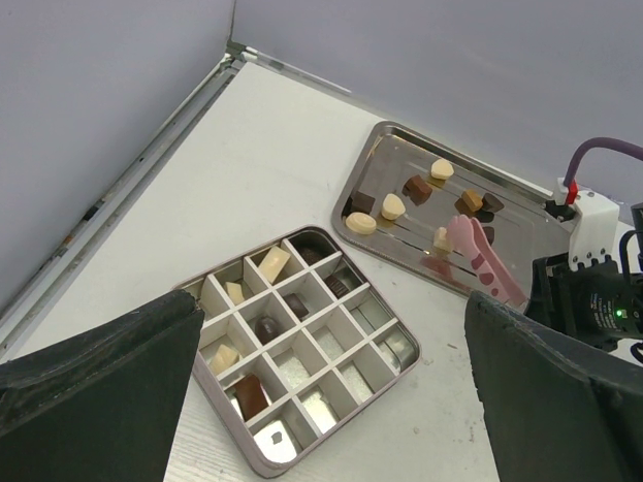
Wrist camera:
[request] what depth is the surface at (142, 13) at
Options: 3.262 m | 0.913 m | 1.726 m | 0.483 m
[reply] 0.483 m
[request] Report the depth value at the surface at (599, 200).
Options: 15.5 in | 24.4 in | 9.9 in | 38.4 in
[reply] 15.5 in
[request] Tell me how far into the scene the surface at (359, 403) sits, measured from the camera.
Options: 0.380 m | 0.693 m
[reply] 0.380 m
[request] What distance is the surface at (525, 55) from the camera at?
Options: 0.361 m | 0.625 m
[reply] 0.625 m
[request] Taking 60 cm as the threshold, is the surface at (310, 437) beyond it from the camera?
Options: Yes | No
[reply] No
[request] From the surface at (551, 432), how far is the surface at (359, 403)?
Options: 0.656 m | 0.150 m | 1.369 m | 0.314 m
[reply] 0.314 m
